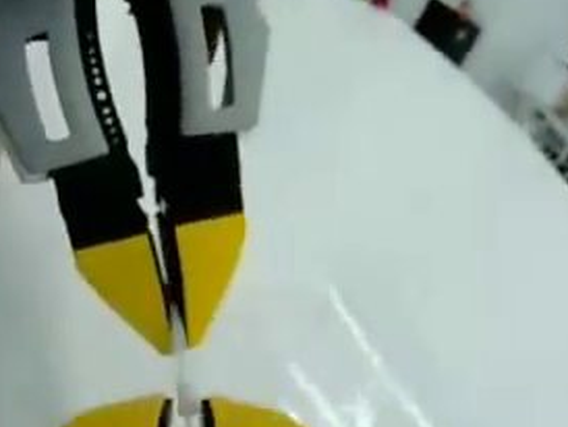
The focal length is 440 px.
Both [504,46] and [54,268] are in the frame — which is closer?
[54,268]

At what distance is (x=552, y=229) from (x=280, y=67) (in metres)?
0.534

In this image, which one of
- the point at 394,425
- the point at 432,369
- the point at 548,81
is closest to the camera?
the point at 394,425

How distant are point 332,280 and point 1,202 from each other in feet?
0.734

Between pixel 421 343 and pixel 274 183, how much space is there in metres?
0.172

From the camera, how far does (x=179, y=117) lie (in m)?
0.114

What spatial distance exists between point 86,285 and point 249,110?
14.6 cm

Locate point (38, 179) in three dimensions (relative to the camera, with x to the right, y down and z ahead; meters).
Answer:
(-0.067, -0.009, 0.106)

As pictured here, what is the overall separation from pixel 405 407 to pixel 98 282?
0.221 meters

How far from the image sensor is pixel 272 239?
309 mm

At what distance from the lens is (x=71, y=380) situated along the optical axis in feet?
0.567

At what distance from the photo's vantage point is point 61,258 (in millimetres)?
214

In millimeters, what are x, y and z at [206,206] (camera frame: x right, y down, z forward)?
(-22, -2, 124)

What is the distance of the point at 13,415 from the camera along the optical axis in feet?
0.480

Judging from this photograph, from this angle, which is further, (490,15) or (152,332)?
(490,15)

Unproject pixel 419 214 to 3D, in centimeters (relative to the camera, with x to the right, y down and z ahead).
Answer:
(14.3, 0.3, 44.5)

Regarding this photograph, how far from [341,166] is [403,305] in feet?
0.531

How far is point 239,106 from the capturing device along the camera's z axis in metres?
0.118

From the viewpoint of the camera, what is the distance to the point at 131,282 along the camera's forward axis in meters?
0.121

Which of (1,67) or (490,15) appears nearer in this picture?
(1,67)

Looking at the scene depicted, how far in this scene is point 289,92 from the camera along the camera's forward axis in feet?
1.669

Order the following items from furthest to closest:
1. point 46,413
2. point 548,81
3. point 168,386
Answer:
point 548,81 → point 168,386 → point 46,413

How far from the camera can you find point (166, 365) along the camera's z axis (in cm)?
20.3
